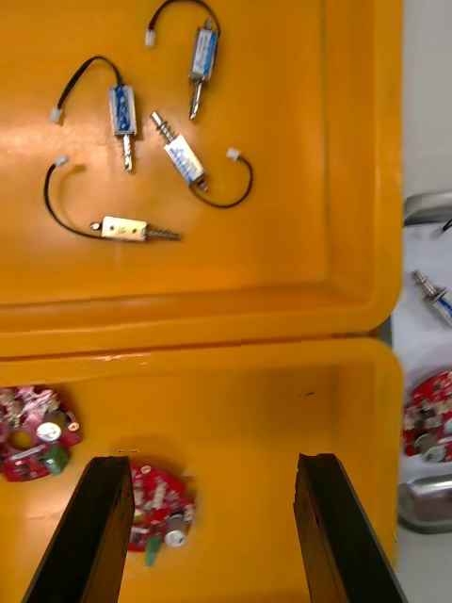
further back: point (x=271, y=361) or point (x=252, y=126) = point (x=252, y=126)
point (x=325, y=152) camera depth (inches) = 10.3
point (x=71, y=334) depth (inches) = 8.3
depth at point (x=307, y=390) (inches) = 11.4
